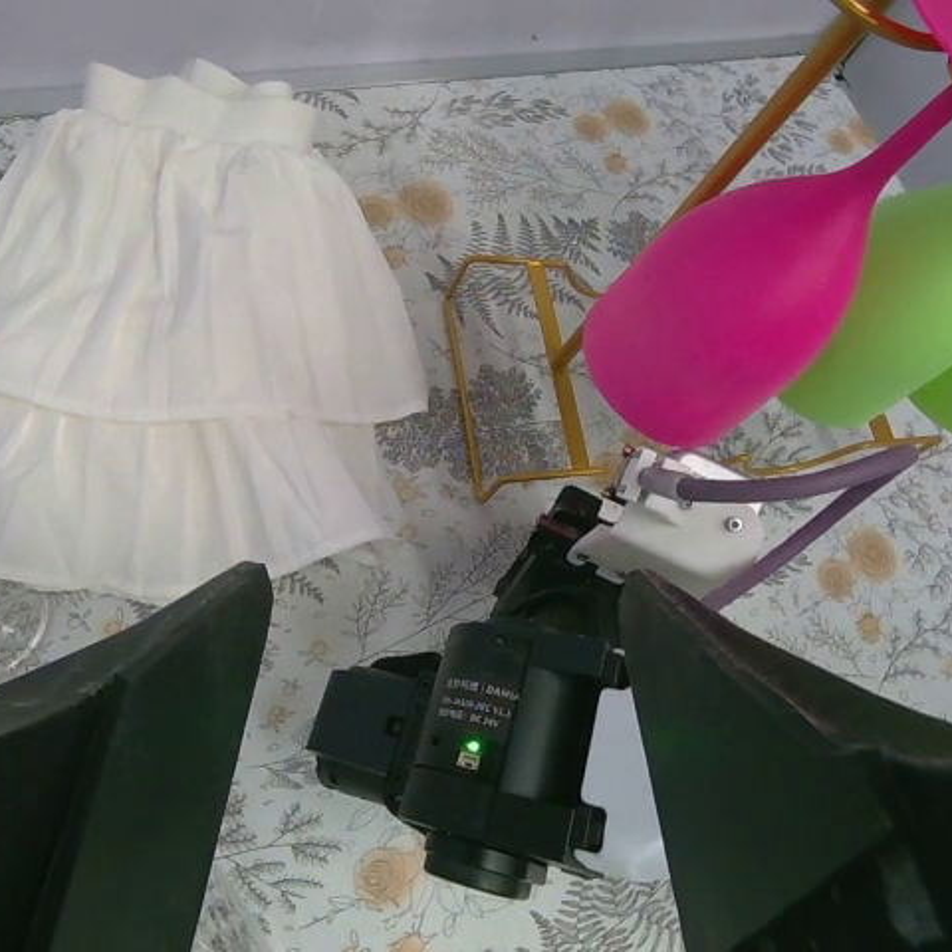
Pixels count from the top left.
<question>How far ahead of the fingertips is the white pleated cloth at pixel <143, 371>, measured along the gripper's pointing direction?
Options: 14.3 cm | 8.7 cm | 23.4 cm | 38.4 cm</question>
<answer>23.4 cm</answer>
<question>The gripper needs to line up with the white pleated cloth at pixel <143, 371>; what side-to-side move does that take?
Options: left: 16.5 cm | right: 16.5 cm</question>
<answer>left: 16.5 cm</answer>
